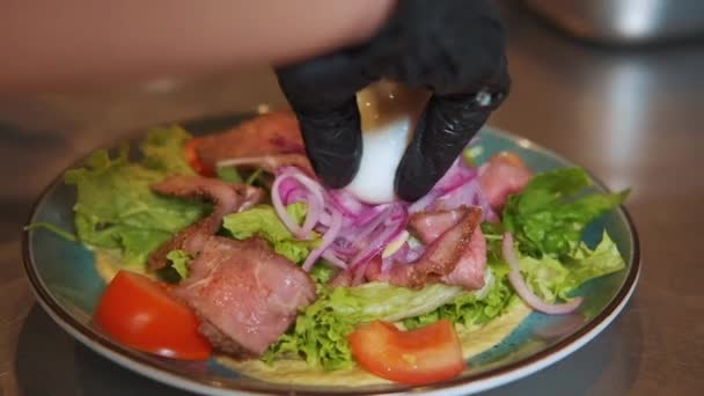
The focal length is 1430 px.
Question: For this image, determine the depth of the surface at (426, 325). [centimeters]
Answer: That's 62.2 cm.

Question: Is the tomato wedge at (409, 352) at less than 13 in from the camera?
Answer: no

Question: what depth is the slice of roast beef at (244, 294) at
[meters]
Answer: Close to 0.604 m.

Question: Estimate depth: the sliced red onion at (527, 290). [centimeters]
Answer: I'd say 64.9 cm.

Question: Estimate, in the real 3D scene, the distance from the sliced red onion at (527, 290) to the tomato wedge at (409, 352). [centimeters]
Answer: Approximately 8.3 cm.

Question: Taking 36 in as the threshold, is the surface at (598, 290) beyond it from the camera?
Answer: no

